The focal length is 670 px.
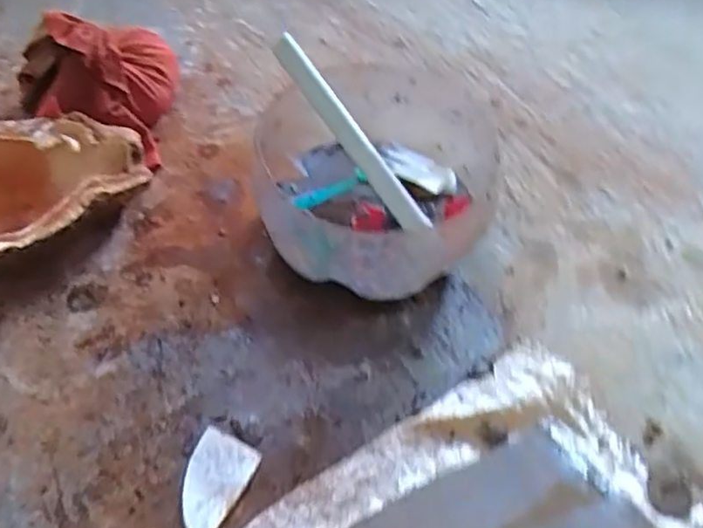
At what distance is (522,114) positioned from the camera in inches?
33.43

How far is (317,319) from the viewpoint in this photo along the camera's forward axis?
659 mm

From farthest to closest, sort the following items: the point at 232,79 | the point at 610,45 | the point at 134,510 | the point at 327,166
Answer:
the point at 610,45 → the point at 232,79 → the point at 327,166 → the point at 134,510

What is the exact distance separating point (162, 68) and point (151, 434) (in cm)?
44.2

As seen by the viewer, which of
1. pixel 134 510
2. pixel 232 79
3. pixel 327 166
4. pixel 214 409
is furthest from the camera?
pixel 232 79

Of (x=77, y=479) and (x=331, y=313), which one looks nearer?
(x=77, y=479)

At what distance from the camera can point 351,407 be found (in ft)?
2.005

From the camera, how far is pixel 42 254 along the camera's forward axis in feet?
2.207

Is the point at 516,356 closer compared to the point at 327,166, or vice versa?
the point at 516,356

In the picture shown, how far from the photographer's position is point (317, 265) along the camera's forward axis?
0.633m

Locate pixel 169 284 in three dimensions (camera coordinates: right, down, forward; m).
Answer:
(-0.185, 0.019, 0.680)

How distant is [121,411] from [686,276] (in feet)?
1.879

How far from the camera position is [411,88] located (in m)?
0.709

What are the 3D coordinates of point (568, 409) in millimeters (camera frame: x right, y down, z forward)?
(186, 122, 603)

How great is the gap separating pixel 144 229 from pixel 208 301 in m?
0.123

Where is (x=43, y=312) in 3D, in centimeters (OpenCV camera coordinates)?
(-30.5, 4.6, 66.1)

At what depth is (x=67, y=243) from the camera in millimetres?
670

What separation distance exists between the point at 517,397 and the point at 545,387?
28mm

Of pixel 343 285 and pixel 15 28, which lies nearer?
pixel 343 285

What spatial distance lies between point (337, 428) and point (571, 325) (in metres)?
0.252

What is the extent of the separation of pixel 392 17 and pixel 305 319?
531mm

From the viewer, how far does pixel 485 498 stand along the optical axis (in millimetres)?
500

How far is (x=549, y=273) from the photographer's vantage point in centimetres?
70.5
